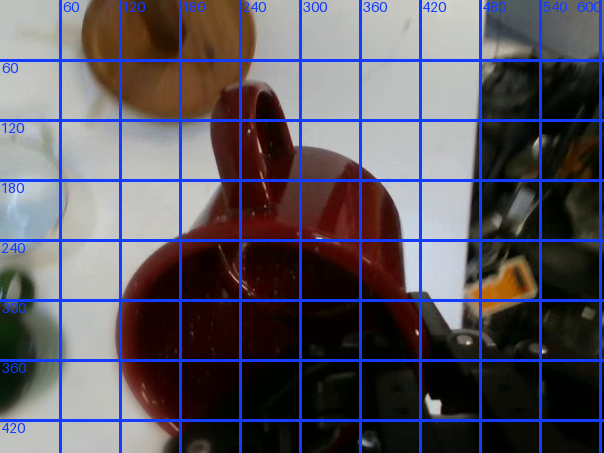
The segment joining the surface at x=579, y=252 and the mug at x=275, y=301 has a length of 71.4 cm.
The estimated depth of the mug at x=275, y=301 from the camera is 22.5 cm.
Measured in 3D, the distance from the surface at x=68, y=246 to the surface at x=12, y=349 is 10.4 cm.
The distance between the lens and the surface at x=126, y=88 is 48.8 cm.
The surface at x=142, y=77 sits 49.1 cm from the camera.
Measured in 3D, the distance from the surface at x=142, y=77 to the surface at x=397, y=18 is 23.3 cm.
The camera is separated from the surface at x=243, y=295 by 22.4 cm.
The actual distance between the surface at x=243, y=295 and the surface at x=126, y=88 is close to 32.6 cm.
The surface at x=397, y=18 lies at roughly 52.2 cm from the camera.
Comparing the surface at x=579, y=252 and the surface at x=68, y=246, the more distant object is the surface at x=579, y=252.
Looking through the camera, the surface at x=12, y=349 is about 41.1 cm away.
